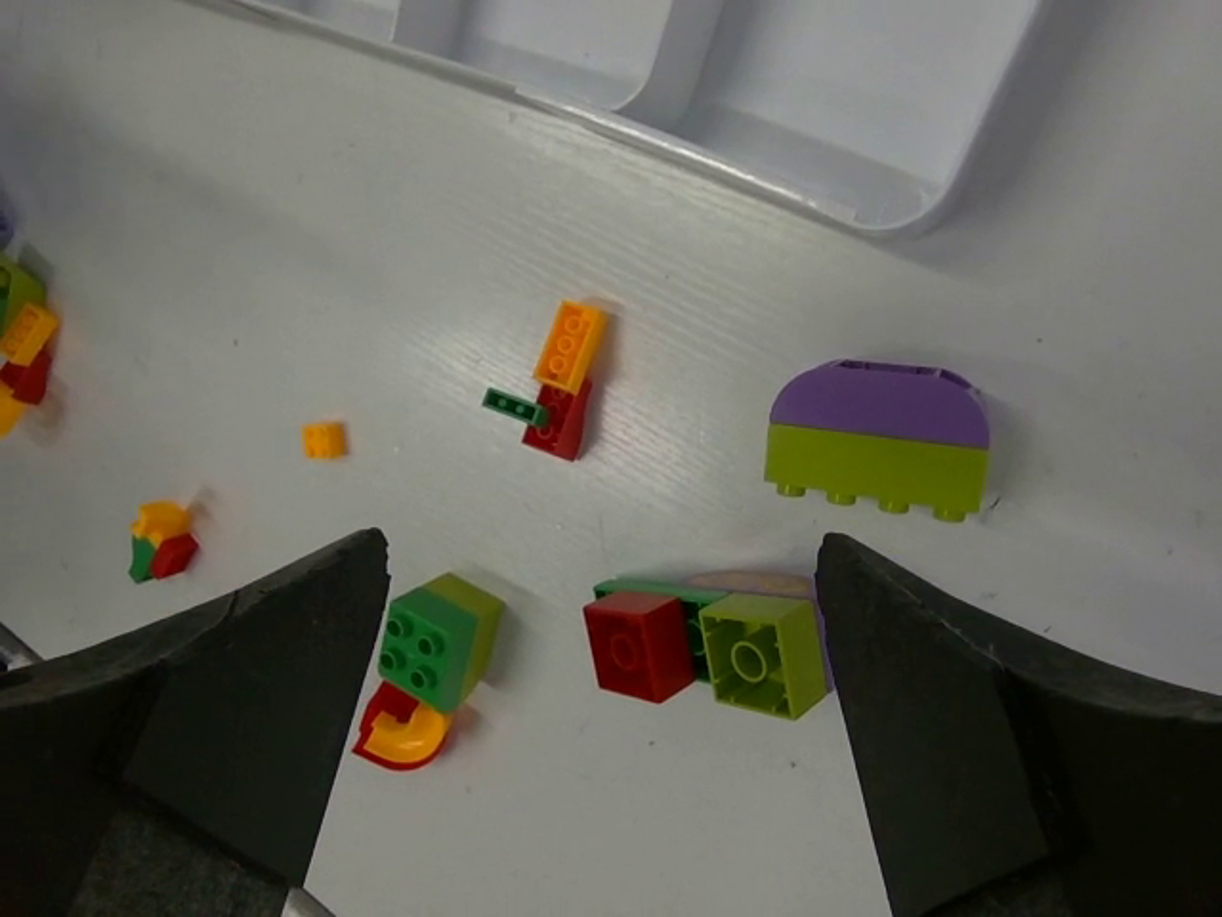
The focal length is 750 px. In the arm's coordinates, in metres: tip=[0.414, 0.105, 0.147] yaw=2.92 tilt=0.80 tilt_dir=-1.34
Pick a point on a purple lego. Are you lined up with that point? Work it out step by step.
Purple lego: pixel (850, 396)
Going straight down, the gripper lands at: (767, 447)
Gap right in the picture ≈ 0.033 m
Gap up in the picture ≈ 0.023 m
Picture right, in the arm's axes = (cos(yaw), sin(yaw)) = (cos(2.92), sin(2.92)) = (-0.976, 0.220)
Picture up, in the arm's axes = (-sin(yaw), cos(yaw)) = (-0.220, -0.976)
Move = gap right × picture right + gap up × picture up = 0.033 × (-0.976, 0.220) + 0.023 × (-0.220, -0.976) = (-0.037, -0.015) m
New position = tip + move = (0.414, 0.105) + (-0.037, -0.015) = (0.377, 0.090) m
Length of the move = √((-0.037)² + (-0.015)²) = 0.040 m
Lined up (within 0.02 m)? 0.040 ≥ 0.02, so no
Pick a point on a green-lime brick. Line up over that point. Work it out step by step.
Green-lime brick: pixel (760, 639)
Going straight down, the gripper lands at: (767, 447)
Gap right in the picture ≈ 0.012 m
Gap up in the picture ≈ -0.052 m
Picture right, in the arm's axes = (cos(yaw), sin(yaw)) = (cos(2.92), sin(2.92)) = (-0.976, 0.220)
Picture up, in the arm's axes = (-sin(yaw), cos(yaw)) = (-0.220, -0.976)
Move = gap right × picture right + gap up × picture up = 0.012 × (-0.976, 0.220) + (-0.052) × (-0.220, -0.976) = (0.000, 0.053) m
New position = tip + move = (0.414, 0.105) + (0.000, 0.053) = (0.414, 0.158) m
Length of the move = √(0.000² + 0.053²) = 0.053 m
Already lined up (within 0.02 m)? 0.053 ≥ 0.02, so no
